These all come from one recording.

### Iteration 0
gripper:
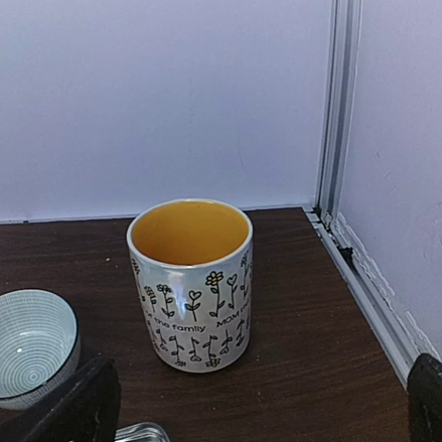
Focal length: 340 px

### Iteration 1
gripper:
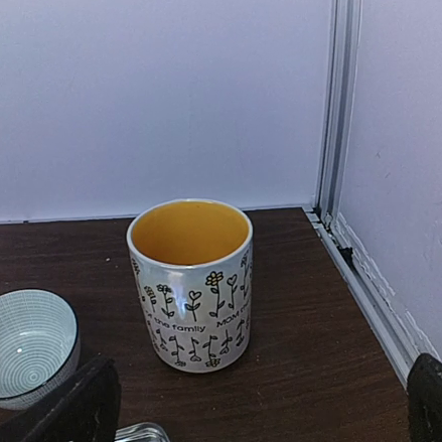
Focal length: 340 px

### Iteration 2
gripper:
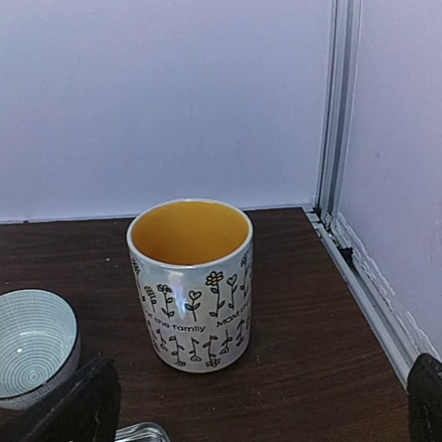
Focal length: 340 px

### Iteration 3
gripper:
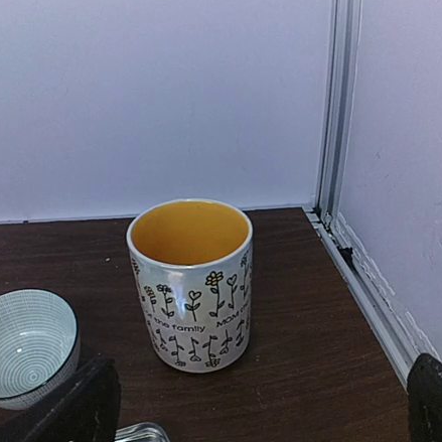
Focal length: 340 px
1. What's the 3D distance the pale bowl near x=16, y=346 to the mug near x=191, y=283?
approx 18.7 centimetres
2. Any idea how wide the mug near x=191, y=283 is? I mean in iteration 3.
8.1 centimetres wide.
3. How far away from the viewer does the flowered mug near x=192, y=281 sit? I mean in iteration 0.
Estimated at 20.2 centimetres.
